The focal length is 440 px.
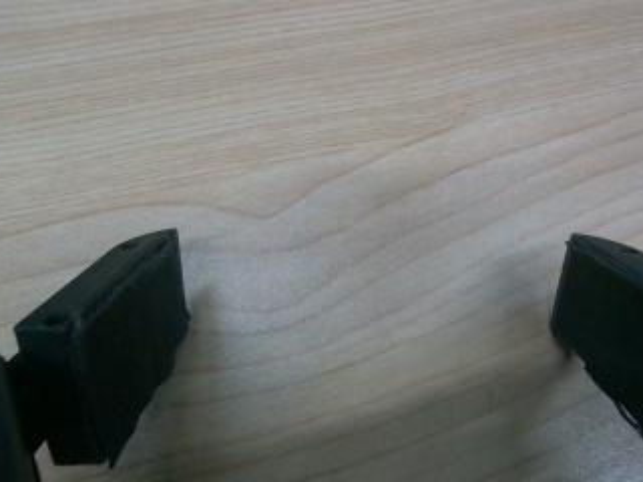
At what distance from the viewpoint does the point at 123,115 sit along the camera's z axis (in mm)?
140

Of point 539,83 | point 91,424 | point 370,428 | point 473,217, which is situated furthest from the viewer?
point 539,83

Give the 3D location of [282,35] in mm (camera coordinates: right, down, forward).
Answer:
(-14, -74, 156)

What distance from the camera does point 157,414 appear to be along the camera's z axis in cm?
10.2

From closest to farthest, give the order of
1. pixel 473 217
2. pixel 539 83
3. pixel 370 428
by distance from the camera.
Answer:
pixel 370 428 → pixel 473 217 → pixel 539 83

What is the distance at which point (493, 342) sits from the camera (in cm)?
11.0

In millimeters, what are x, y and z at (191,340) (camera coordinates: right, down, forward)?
(-33, 25, 110)

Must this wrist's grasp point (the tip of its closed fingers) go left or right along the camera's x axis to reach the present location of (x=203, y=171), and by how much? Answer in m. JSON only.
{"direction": "left", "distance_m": 0.047}

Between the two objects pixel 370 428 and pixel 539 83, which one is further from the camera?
pixel 539 83

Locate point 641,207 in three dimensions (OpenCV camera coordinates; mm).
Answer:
(95, -10, 127)

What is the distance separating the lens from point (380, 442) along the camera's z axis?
10.0 cm

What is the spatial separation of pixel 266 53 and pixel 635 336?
0.444ft

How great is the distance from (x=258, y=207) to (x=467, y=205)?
61mm

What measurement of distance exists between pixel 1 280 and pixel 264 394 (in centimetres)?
7.7

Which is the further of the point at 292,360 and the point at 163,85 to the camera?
the point at 163,85

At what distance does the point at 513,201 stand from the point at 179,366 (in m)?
0.103

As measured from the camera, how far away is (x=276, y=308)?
11.4cm

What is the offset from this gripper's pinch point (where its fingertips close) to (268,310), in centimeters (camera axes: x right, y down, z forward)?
(-2.6, 1.0, 0.0)

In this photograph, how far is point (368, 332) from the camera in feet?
0.365

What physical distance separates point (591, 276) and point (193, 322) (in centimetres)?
9.0

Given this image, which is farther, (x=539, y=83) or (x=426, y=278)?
(x=539, y=83)

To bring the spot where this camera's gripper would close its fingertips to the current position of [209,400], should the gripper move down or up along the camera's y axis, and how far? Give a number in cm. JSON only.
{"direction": "down", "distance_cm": 3.1}

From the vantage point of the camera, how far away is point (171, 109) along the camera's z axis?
14.1cm

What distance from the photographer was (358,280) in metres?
0.117

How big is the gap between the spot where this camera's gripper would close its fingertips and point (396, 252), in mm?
13

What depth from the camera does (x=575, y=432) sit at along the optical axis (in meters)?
0.101

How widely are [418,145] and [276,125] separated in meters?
0.045
